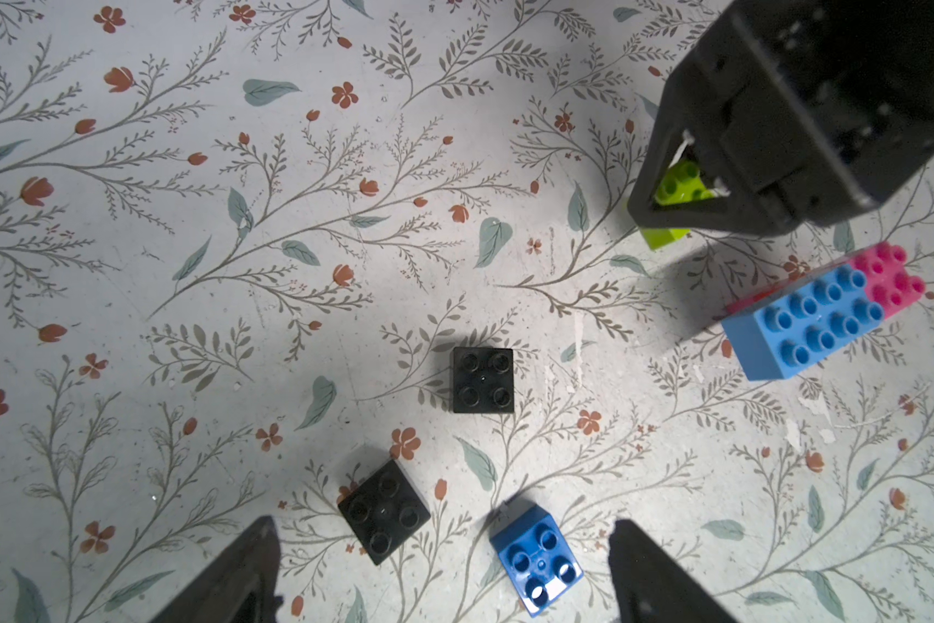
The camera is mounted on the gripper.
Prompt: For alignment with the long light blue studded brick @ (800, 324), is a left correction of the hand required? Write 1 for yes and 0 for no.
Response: 0

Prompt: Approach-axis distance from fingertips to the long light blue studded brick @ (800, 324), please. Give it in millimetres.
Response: 92 millimetres.

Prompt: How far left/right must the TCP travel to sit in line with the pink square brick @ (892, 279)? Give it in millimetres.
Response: 218 millimetres right.

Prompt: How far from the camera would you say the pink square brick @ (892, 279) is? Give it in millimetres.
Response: 183 millimetres.

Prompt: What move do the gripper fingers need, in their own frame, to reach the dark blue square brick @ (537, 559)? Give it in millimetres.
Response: 39 millimetres right, 81 millimetres down and 47 millimetres forward.

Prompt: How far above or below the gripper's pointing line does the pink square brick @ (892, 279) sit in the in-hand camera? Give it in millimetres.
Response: 26 millimetres up.

